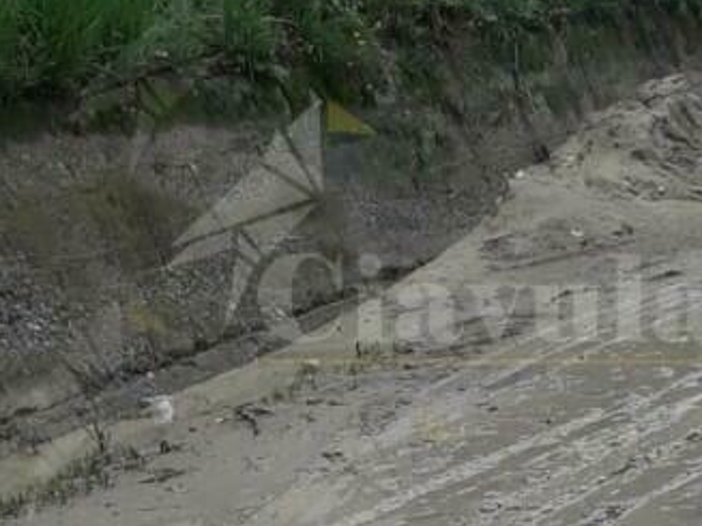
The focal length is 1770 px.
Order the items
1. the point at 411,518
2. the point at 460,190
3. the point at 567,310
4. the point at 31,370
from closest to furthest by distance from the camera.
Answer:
1. the point at 411,518
2. the point at 31,370
3. the point at 567,310
4. the point at 460,190

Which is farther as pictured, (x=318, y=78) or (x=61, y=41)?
(x=318, y=78)

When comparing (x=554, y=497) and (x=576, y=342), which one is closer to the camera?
(x=554, y=497)

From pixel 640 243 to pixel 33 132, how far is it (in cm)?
290

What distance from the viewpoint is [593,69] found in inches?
366

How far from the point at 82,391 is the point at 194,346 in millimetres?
578

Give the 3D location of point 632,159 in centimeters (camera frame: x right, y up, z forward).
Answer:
(139, 51, 866)

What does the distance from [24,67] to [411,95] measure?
2252 millimetres

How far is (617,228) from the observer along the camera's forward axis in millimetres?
7761

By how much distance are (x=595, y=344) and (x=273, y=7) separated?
2.10m

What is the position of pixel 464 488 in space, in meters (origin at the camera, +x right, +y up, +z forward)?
(0.30, -0.59, 4.62)

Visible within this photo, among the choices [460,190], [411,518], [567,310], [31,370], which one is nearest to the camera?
[411,518]

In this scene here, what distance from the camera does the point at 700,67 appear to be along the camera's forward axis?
1032 cm

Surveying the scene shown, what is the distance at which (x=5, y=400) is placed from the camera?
5.22 meters

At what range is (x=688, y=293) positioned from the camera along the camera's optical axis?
667 cm

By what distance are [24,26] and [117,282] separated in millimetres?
942

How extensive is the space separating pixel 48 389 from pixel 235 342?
34.5 inches

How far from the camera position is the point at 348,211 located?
6.95m

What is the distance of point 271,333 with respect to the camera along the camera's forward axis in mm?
6210

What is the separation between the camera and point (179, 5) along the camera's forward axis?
653cm

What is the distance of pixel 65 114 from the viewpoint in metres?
5.96

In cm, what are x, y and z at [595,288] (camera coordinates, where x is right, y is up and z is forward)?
(95, -10, 682)

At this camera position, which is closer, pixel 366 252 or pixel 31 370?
pixel 31 370
